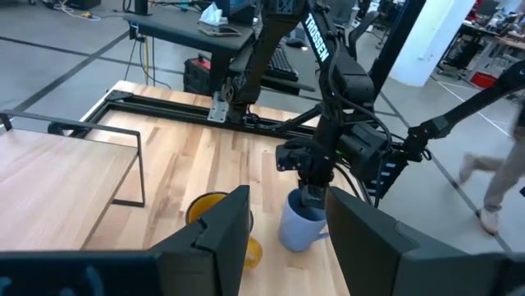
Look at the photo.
1. Please tell me the depth of the yellow mug at [205, 201] as seen from the camera. Tell me briefly.
Estimated at 493 mm.
2. What distance lies between the blue mug at [303, 219] and the tips of the gripper? Answer in a sentence.
That's about 419 mm.
3. How far is the yellow mug at [205, 201] from the tool's pointing line, up or down, in the wrist camera image? Tell me briefly.
Approximately 202 mm down.
